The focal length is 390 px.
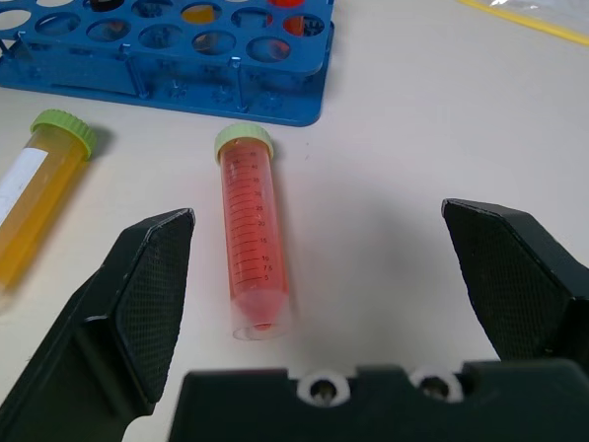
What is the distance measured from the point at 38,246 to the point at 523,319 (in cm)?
22.3

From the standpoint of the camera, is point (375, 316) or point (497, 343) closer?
point (497, 343)

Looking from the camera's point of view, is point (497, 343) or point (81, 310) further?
point (497, 343)

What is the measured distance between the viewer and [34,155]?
205 mm

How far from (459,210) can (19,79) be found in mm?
304

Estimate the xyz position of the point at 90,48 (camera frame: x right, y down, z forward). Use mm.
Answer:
(-127, -107, 237)

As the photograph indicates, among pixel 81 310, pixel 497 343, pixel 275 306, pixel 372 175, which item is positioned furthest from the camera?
pixel 372 175

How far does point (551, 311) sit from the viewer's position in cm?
6.4

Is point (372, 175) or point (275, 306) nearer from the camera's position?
point (275, 306)

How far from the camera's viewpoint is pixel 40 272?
19.7 centimetres

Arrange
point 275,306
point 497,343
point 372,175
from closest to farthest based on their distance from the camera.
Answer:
point 497,343, point 275,306, point 372,175

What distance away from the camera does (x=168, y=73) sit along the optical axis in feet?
0.87

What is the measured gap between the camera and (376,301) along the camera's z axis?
0.20m

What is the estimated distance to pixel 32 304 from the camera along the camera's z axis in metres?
0.19

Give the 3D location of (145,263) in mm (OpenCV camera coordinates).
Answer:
(-27, 8, 71)

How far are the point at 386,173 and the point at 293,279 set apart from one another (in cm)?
9.5

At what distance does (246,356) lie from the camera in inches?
7.24

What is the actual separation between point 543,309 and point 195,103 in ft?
0.78

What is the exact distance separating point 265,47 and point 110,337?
23.5 centimetres

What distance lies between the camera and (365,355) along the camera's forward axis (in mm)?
186

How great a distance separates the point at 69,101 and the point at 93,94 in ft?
0.06

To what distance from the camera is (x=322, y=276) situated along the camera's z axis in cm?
20.8

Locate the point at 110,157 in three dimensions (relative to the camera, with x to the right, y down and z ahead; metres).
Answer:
(-0.116, -0.040, 0.243)
